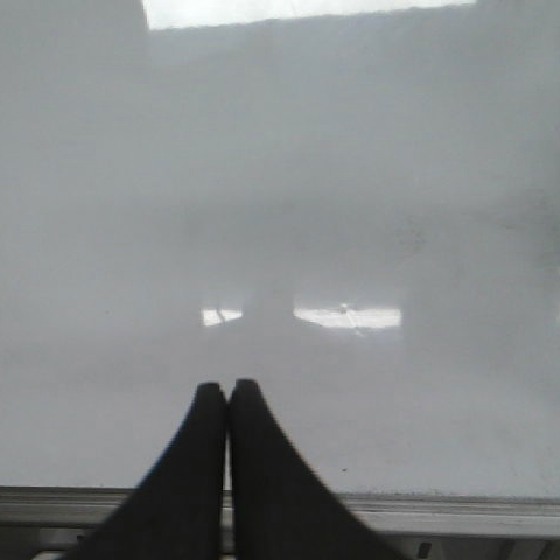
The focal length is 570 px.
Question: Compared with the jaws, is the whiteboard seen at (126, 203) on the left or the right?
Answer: Left, as far as I can tell.

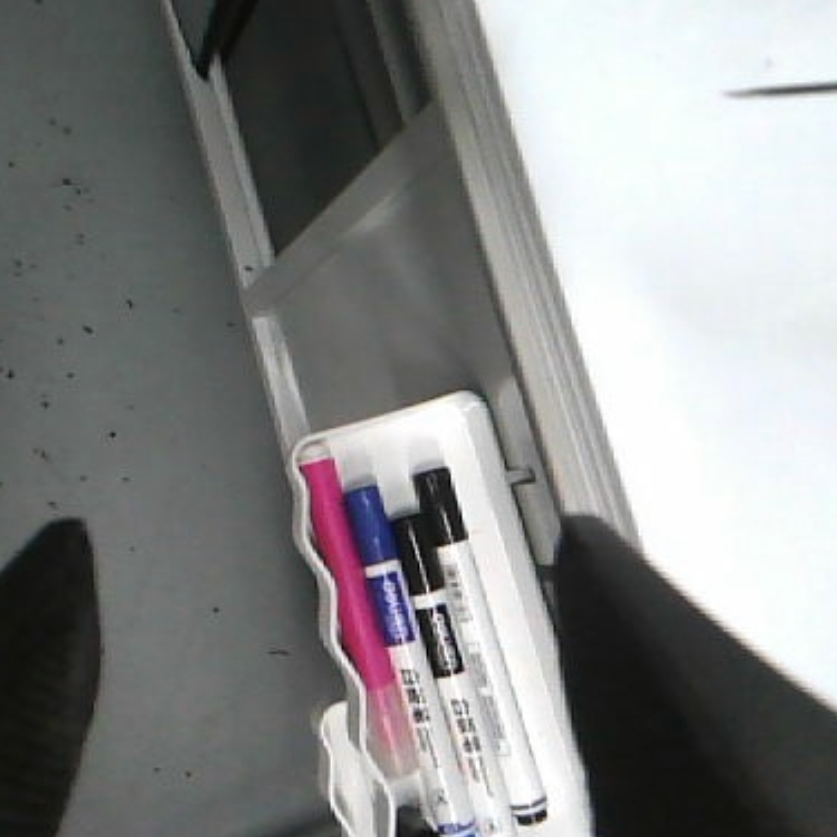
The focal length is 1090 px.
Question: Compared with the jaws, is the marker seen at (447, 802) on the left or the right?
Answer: Right, as far as I can tell.

